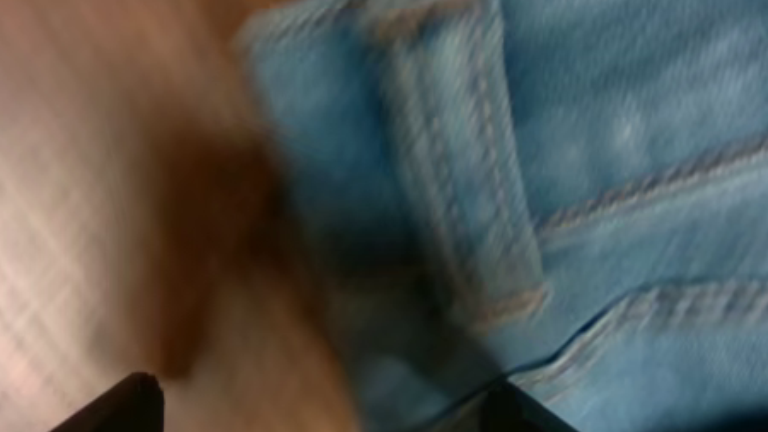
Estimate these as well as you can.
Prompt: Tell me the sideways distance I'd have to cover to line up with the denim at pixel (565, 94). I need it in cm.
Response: Probably 3.4 cm right.

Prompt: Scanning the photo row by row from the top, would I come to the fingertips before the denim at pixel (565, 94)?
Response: No.

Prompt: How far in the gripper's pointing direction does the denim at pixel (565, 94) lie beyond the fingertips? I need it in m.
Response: 0.005 m forward.

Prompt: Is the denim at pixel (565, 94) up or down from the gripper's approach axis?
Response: Move the gripper up.

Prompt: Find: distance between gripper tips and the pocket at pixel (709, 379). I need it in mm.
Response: 68 mm away.

